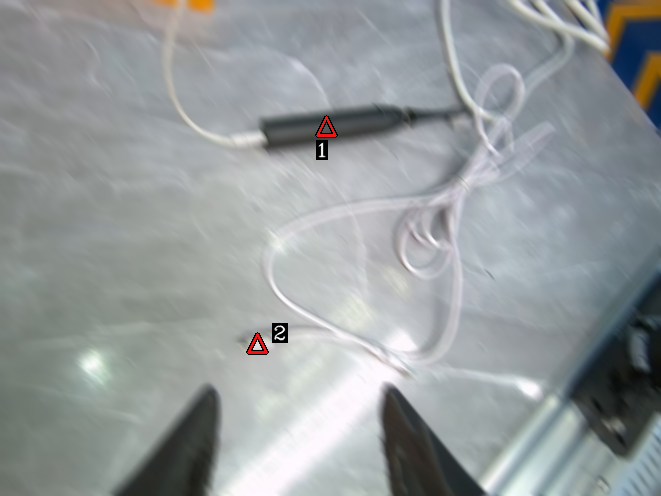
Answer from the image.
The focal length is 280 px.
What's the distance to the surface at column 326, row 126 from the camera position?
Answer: 0.242 m
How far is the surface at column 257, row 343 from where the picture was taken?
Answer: 0.213 m
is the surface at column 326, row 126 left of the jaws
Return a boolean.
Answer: false
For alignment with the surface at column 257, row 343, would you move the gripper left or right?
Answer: left
